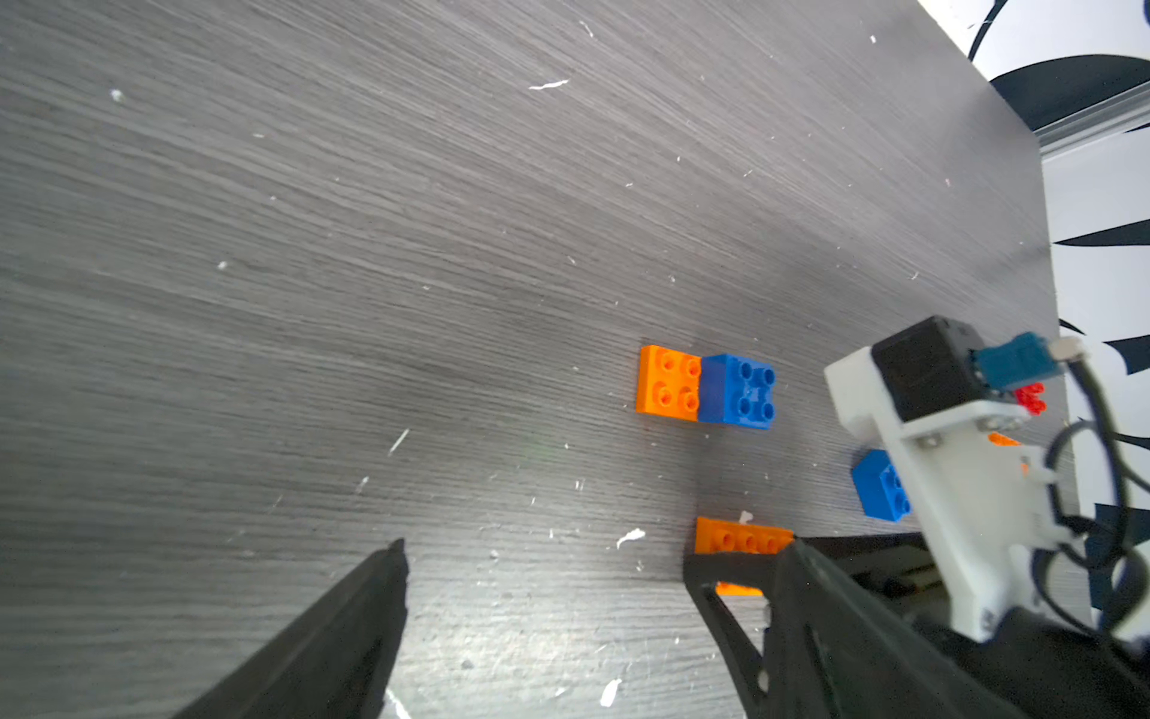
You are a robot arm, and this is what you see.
Going straight from the orange brick at pixel [668, 370] to the blue square at pixel [737, 380] covers 0.03 metres.
The physical width of the blue square at pixel [737, 380] comes out to 0.03 metres.
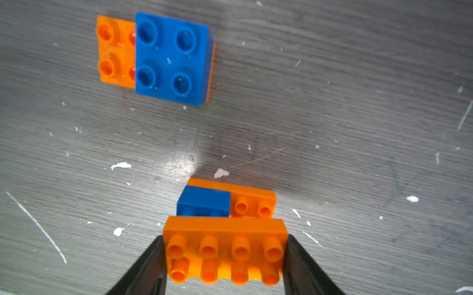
Going straight from the blue brick at pixel [175, 43] to the longer orange brick at pixel [215, 248] covers 0.09 metres.
The physical width of the longer orange brick at pixel [215, 248] comes out to 0.03 metres.
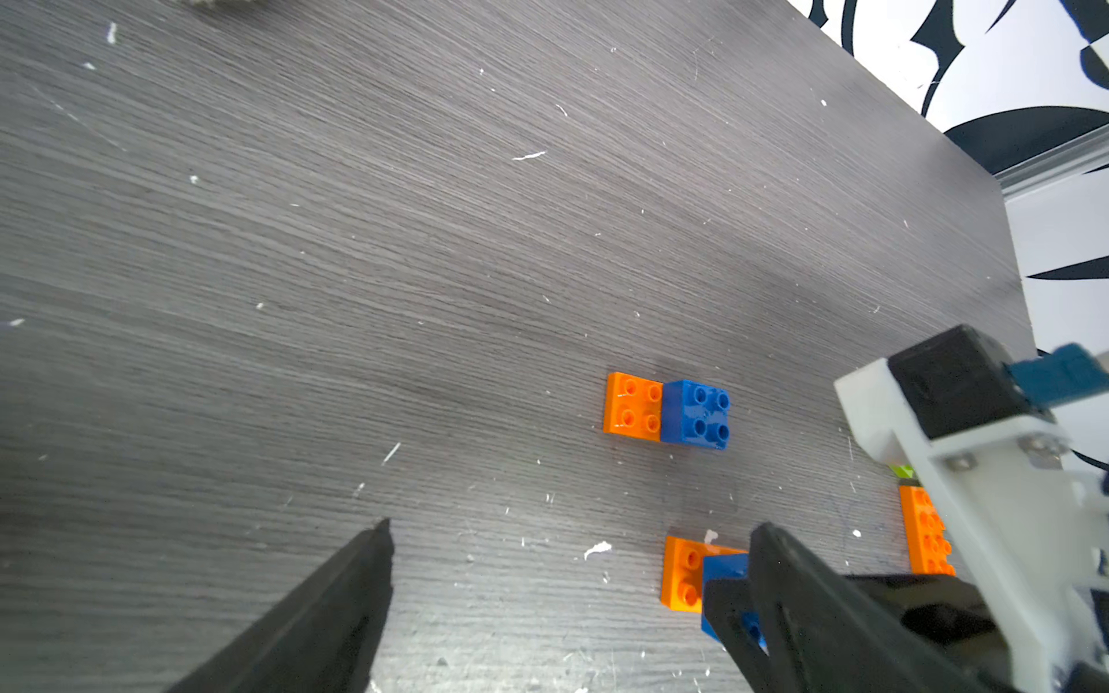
Going straight from the blue square at pixel [695, 405] to the orange brick at pixel [683, 581] covers 0.09 metres.
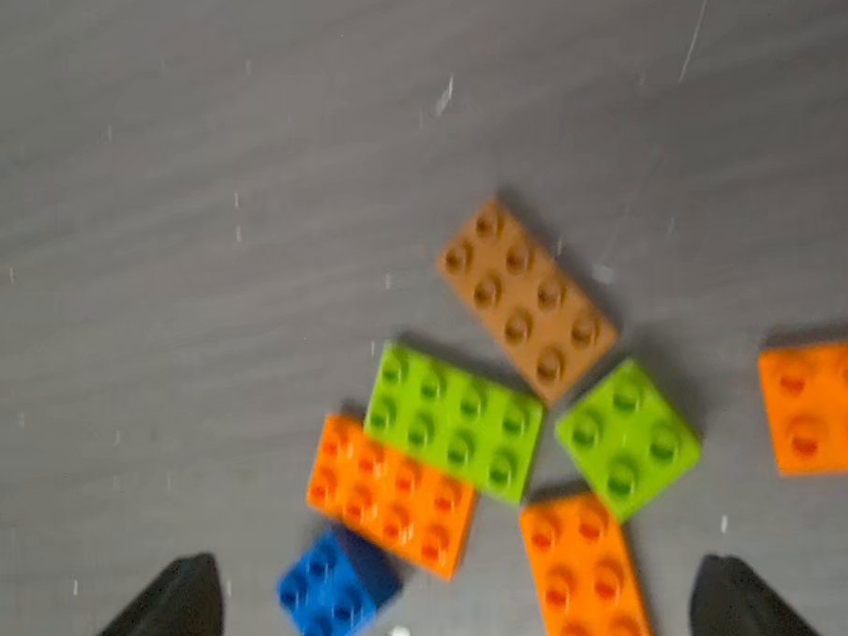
Going straight from the lime green brick at pixel [459, 421] to the orange rectangular lego brick at pixel [503, 274] covers 0.05 metres.
